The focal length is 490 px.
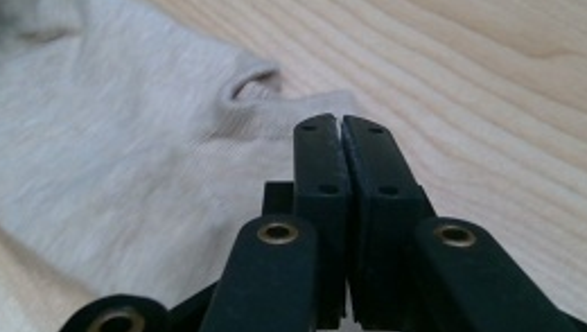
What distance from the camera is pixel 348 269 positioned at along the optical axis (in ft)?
0.263

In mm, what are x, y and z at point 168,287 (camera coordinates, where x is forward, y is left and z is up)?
(104, 26, -25)

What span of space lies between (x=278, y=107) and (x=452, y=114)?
0.183 feet

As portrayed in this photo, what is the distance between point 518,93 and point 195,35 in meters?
0.109

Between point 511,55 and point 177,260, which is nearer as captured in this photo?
point 177,260

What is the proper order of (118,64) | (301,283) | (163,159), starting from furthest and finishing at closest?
1. (118,64)
2. (163,159)
3. (301,283)

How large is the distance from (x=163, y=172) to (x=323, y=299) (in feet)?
0.212

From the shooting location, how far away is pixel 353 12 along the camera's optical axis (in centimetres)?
17.5

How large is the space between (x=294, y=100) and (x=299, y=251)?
0.279 ft

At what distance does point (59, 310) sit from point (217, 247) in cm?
4.5

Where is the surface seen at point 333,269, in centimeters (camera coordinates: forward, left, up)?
(7.7, -0.6, -1.6)

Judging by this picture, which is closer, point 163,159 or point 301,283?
point 301,283

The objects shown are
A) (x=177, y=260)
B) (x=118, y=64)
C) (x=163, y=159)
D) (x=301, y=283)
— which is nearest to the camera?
(x=301, y=283)

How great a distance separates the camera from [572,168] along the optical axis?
0.143 m

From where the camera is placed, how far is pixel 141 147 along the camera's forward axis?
13.9 cm

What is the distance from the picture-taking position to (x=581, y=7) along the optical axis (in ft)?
0.583

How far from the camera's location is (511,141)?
0.148 metres

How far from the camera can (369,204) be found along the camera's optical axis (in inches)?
2.92

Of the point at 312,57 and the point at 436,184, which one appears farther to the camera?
the point at 312,57

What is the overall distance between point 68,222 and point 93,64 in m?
0.056

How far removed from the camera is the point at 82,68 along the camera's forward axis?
0.158 meters

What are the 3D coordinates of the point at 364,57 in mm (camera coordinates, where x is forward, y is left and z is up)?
(164, -24, 37)

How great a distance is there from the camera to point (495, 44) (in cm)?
16.8
